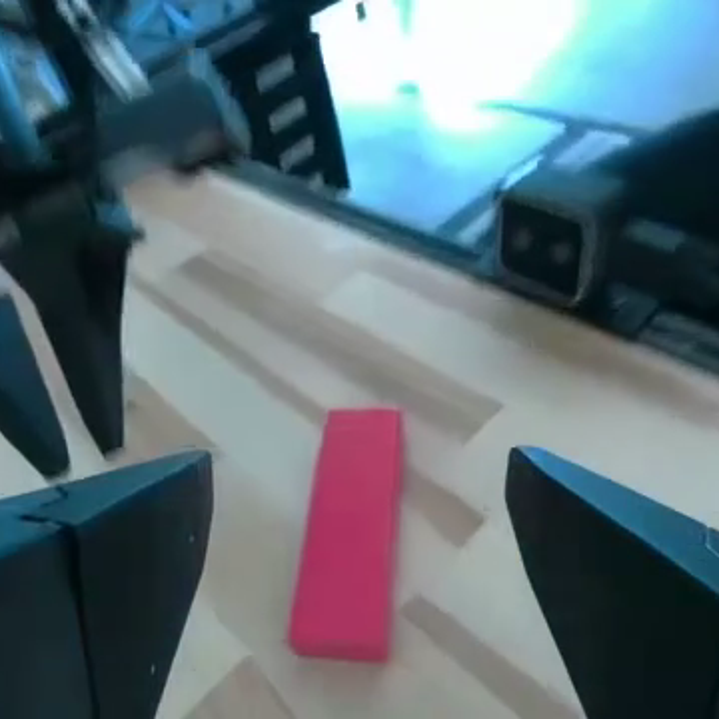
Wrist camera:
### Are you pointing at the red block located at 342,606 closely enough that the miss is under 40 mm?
no

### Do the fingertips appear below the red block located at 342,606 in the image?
No.

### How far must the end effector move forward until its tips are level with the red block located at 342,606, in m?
Something like 0.06 m.

